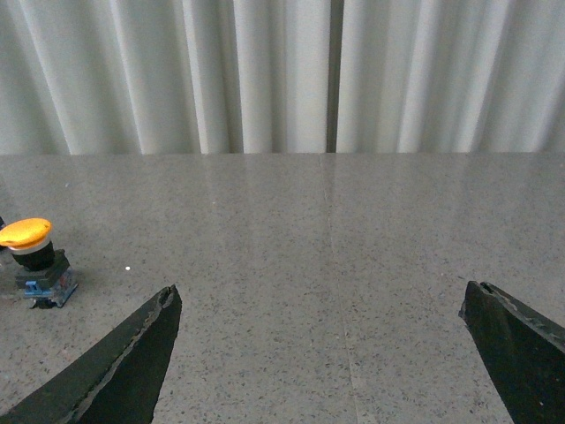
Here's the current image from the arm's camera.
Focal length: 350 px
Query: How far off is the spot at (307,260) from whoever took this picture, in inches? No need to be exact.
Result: About 15 inches.
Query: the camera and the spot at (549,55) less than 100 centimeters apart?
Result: Yes.
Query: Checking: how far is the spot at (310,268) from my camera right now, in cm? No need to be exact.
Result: I'd estimate 37 centimeters.
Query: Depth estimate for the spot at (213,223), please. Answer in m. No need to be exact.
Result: Approximately 0.45 meters.
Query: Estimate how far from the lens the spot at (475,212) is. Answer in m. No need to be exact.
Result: About 0.47 meters.
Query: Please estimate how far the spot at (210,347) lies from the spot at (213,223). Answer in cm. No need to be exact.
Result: ~20 centimeters
